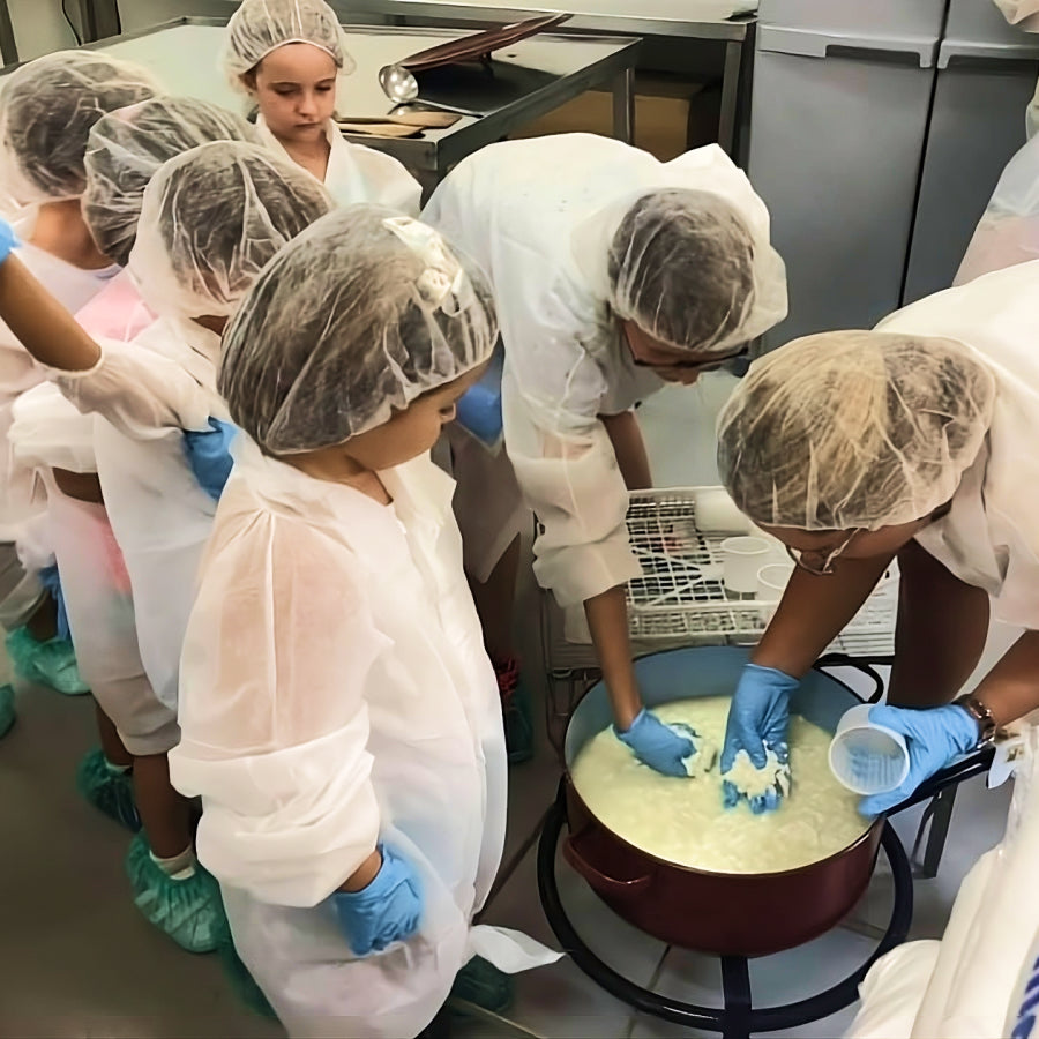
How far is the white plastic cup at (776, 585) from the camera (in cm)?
163.9
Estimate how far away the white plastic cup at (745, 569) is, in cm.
167.9
